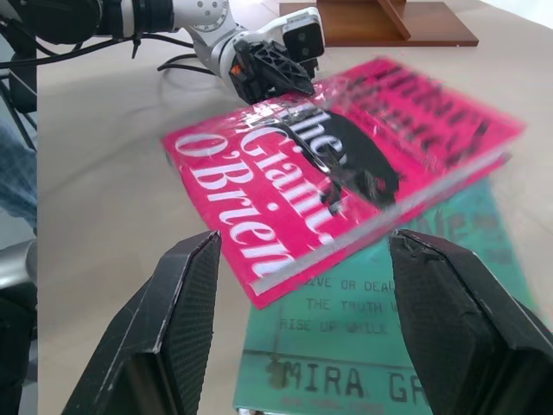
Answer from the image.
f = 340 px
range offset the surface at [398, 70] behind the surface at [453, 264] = 26.1 centimetres
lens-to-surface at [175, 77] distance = 45.1 centimetres
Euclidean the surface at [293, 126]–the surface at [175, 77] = 24.5 centimetres
